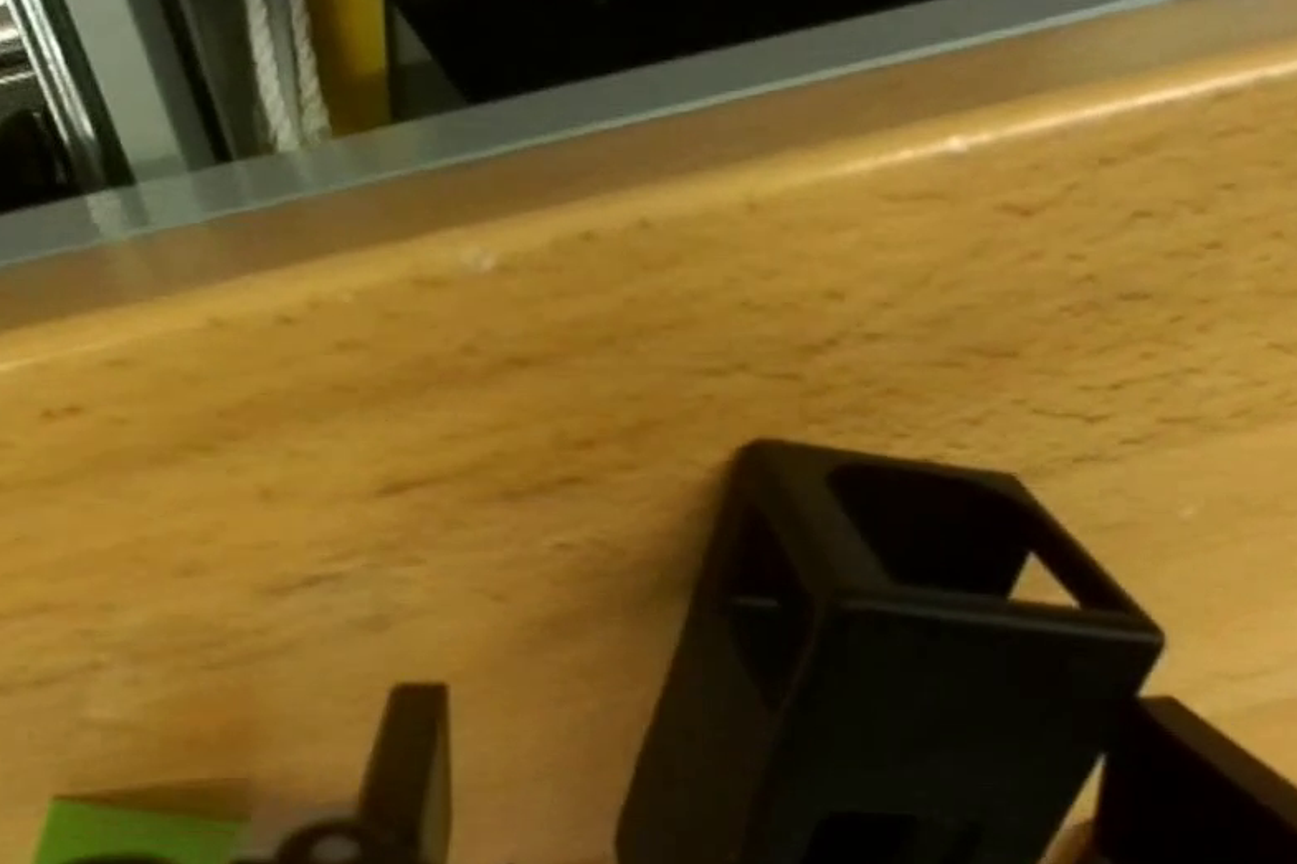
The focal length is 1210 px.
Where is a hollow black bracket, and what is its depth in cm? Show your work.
Location: (940, 719)
Opposite edges: (671, 667), (1076, 794)
Size in pixels = √((1076 − 671)² + (794 − 667)²) = 424 px
Physical size ≈ 5.7 cm
Distance = focal length × physical size / size in pixels = 1210 × 5.7 / 424 = 16.3 cm
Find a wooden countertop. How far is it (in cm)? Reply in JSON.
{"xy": [147, 587], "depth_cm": 17.6}
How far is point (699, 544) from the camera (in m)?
0.184
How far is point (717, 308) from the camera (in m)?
0.164
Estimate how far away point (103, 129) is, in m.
0.236
